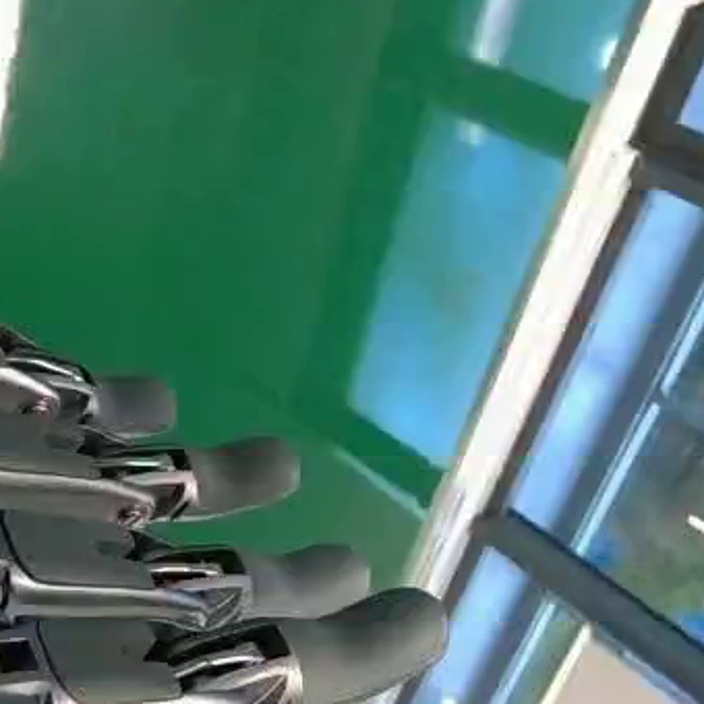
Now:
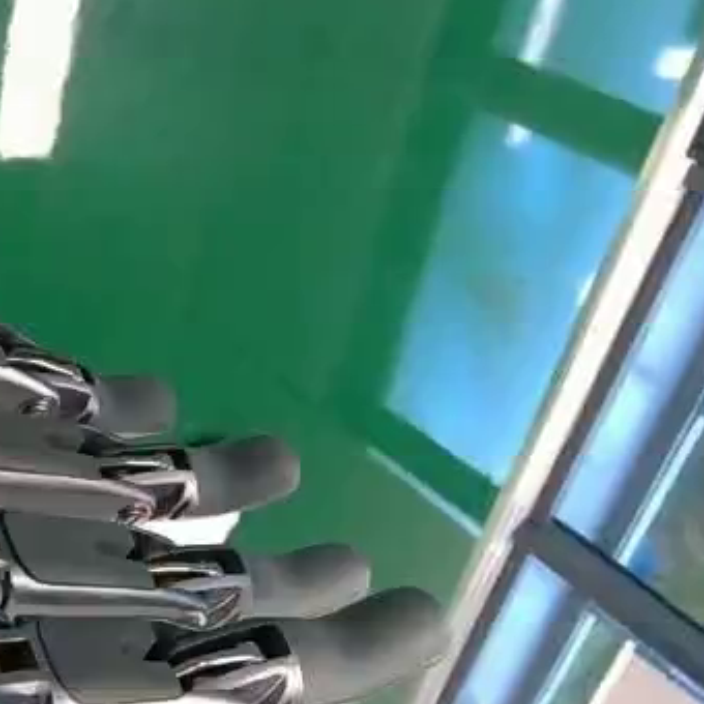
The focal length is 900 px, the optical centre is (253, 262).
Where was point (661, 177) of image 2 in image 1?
[596, 168]
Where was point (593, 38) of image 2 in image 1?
[518, 30]
